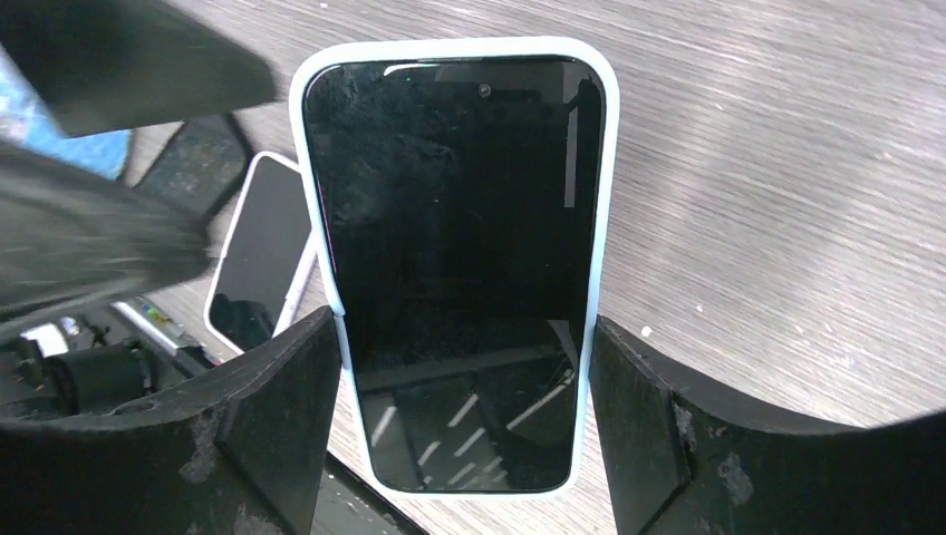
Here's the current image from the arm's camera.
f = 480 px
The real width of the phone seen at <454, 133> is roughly seven centimetres.
